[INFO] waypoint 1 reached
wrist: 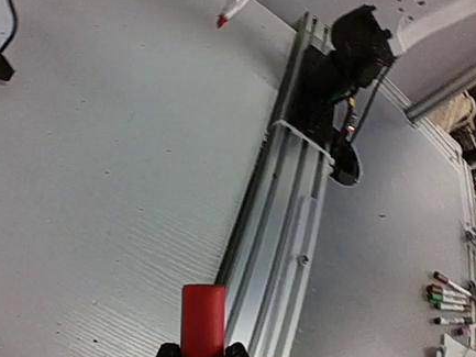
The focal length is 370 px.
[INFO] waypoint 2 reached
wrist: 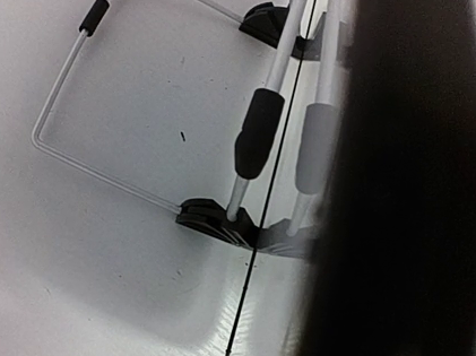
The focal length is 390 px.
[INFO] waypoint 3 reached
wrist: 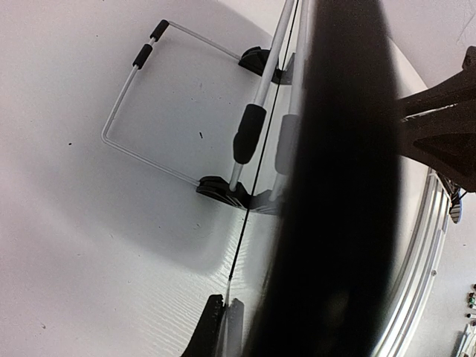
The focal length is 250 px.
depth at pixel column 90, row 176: 0.197 metres
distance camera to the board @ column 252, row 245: 0.232 metres
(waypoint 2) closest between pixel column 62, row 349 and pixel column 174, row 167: Pixel column 62, row 349
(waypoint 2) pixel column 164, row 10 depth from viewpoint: 0.262 metres
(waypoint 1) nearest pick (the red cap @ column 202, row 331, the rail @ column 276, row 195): The red cap
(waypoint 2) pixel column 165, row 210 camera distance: 0.225 metres
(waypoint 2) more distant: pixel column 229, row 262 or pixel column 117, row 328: Pixel column 229, row 262
